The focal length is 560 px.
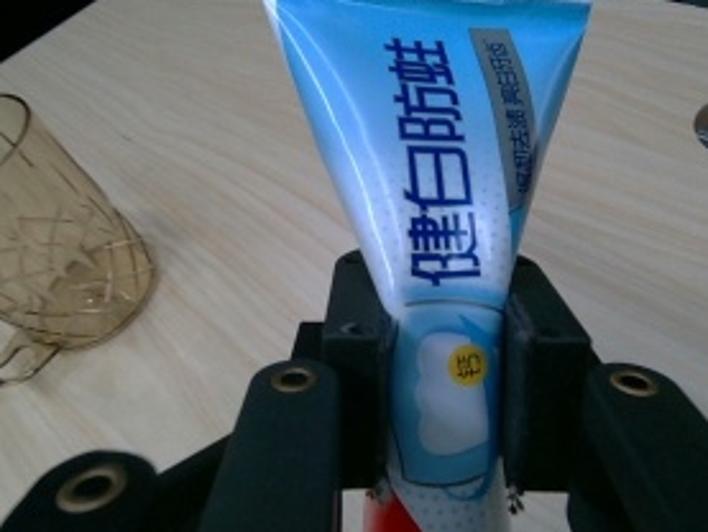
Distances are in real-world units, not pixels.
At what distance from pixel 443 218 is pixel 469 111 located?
18 mm

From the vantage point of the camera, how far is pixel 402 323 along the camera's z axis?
8.3cm

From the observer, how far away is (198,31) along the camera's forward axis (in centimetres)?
44.3

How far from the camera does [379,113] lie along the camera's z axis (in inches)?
3.41

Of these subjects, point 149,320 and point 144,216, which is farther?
point 144,216

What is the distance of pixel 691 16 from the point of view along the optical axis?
0.303 m

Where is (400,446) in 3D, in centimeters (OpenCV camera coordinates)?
(0.7, 2.7, 8.3)

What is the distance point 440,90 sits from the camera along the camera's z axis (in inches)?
3.42

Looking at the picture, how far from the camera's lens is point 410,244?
8.5 centimetres

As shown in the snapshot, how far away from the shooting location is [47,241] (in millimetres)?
236

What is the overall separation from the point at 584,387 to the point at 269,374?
0.133 feet

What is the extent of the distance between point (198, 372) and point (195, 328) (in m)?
0.024

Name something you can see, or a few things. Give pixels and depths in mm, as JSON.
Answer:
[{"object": "toothpaste tube", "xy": [438, 187], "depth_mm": 85}]

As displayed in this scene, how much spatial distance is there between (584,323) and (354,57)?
0.170 metres

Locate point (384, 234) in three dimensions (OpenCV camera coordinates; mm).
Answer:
(5, -5, 85)

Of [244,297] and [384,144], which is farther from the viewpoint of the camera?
[244,297]

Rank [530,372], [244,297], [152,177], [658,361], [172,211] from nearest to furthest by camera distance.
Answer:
[530,372], [658,361], [244,297], [172,211], [152,177]

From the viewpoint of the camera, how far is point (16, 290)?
0.784 ft
